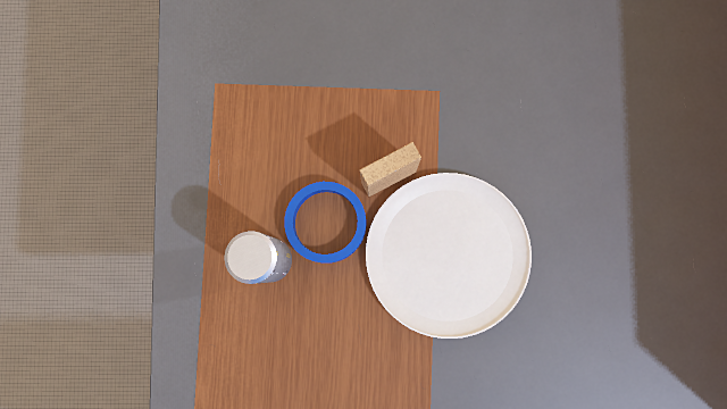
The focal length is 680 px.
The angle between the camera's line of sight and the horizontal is 84 degrees.
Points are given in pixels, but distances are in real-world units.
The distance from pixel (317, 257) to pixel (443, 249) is 5.9 in.
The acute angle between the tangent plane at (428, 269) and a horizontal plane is 0 degrees.
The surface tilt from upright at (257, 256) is 90 degrees.
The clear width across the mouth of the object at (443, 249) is 7.5 in.
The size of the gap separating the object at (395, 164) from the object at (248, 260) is 4.5 in.
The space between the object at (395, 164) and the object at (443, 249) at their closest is 0.3 in.
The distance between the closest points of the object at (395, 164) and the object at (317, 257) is 0.5 in.
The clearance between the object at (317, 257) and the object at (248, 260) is 0.2 in.
